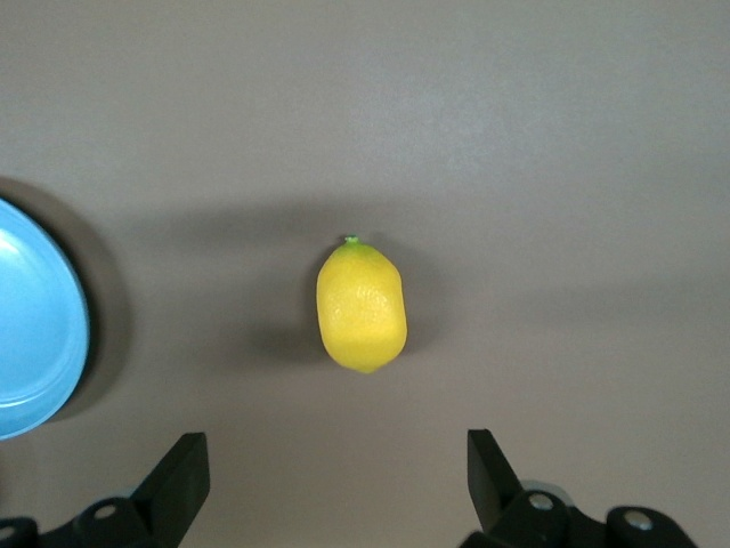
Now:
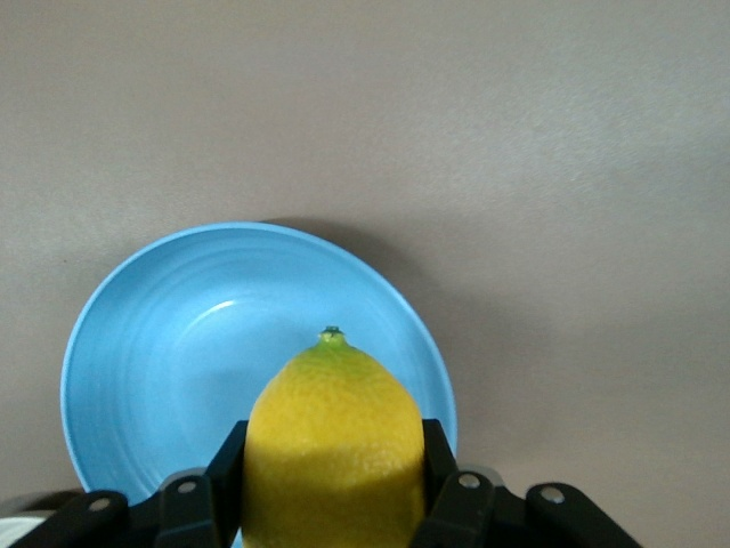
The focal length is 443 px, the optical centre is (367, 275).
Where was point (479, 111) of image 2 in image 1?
[108, 111]
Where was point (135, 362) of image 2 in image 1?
out of view
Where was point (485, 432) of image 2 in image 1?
[133, 330]
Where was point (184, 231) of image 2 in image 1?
out of view
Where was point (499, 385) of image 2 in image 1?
[138, 298]
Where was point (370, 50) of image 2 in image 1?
[29, 60]
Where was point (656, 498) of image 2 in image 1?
[245, 376]
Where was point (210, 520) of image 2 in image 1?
on the gripper
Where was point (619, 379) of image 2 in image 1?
[214, 296]
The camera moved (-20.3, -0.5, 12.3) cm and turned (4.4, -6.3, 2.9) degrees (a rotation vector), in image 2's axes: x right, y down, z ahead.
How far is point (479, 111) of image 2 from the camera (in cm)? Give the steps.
In image 1: (108, 111)
Lens distortion: small
With the camera's turn undone = (108, 111) rotated by (-4.4, 6.3, -2.9) degrees = (168, 167)
Shift in x = 168 - 479 = -311 px
Pixels from centre = 168 - 367 = -199 px
Depth = (focal length * move right - pixels from centre * move ahead) / shift = (443 * (-20.3) - (-199) * 12.3) / (-311) = (-8992.9 - (-2447.7)) / (-311) = -6545.2 / (-311) = 21.0 cm
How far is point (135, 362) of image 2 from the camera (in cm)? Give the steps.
In image 1: out of view, so can't triangulate
Depth: about 23.5 cm
